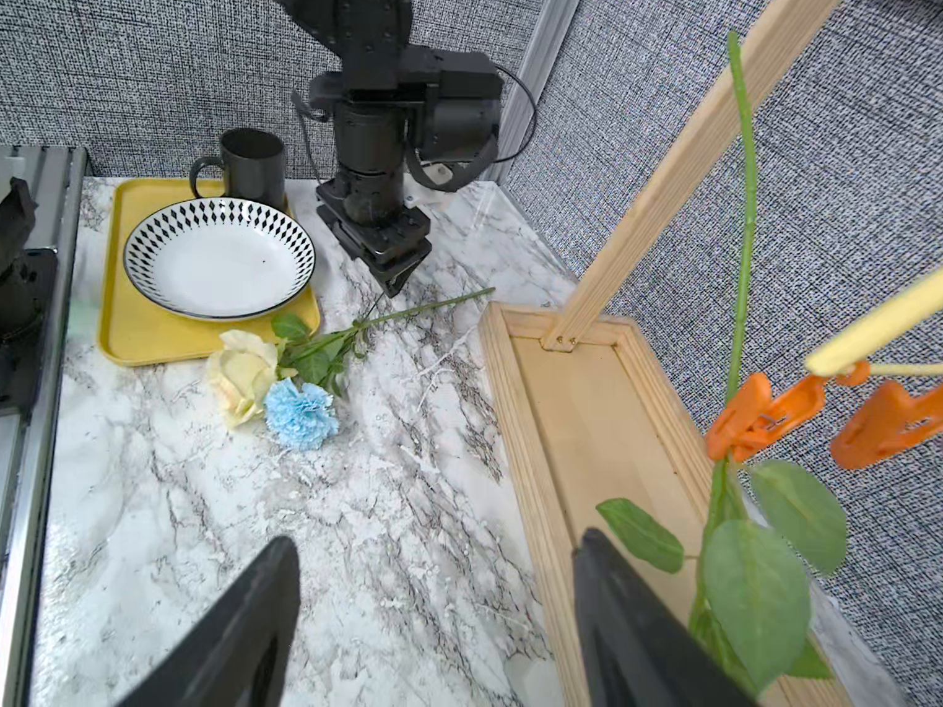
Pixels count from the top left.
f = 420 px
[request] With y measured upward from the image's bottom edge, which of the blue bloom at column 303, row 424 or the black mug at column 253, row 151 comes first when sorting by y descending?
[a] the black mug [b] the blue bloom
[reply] [a] the black mug
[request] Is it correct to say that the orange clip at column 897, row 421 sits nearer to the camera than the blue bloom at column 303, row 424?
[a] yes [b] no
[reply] [a] yes
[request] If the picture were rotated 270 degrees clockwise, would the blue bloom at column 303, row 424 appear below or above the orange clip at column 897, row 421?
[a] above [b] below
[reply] [b] below
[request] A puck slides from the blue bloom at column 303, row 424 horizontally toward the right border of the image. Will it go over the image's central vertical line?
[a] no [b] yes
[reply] [b] yes
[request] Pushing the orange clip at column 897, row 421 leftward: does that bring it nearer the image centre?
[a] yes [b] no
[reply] [a] yes
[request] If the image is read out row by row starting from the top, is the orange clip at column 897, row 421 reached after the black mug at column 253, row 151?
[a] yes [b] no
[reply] [a] yes
